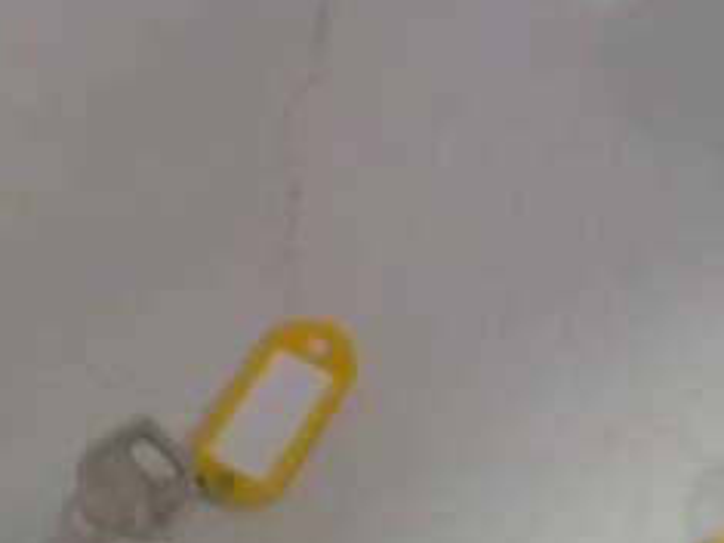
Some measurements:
In this wrist-camera shot, is the silver key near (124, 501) to the right or the left of the yellow tag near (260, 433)? Left.
Hey, can you tell me if the yellow tag is narrower than 1 centimetre? Write 1 for yes and 0 for no. 0
